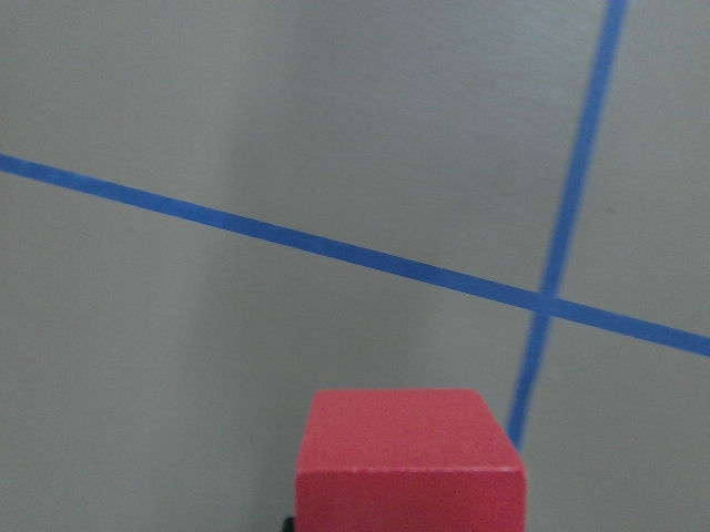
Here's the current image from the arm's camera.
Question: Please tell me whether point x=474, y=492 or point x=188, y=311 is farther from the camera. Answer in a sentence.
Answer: Point x=188, y=311 is the more distant one.

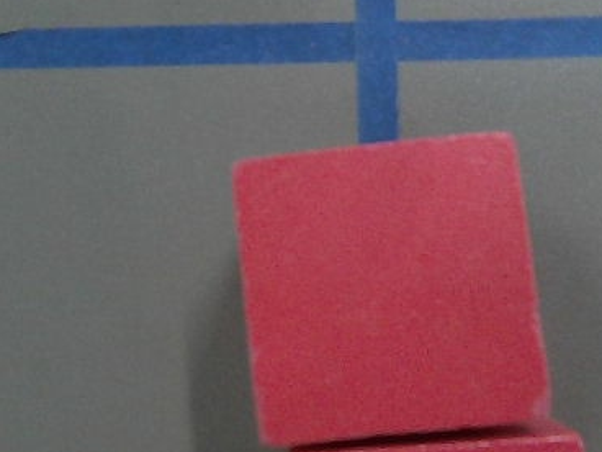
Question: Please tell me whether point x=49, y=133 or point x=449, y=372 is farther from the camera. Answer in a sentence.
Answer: Point x=49, y=133 is the more distant one.

